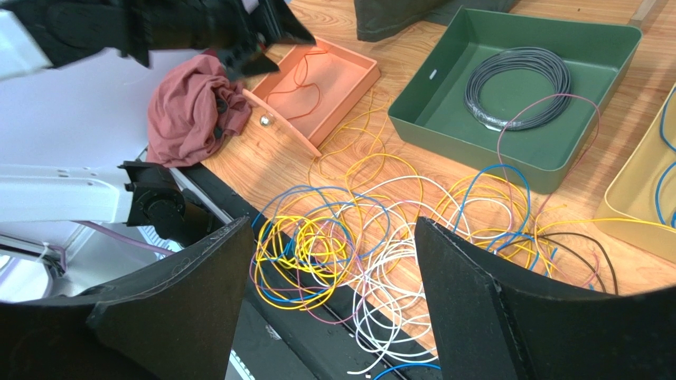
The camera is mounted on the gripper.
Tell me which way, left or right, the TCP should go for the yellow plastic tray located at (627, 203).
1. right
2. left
1
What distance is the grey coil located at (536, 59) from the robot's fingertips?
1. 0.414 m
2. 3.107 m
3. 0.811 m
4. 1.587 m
1
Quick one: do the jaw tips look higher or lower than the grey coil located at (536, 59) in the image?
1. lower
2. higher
1
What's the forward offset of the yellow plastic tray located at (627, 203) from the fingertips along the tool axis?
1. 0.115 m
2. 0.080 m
1
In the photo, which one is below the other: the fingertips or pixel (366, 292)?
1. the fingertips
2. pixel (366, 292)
2
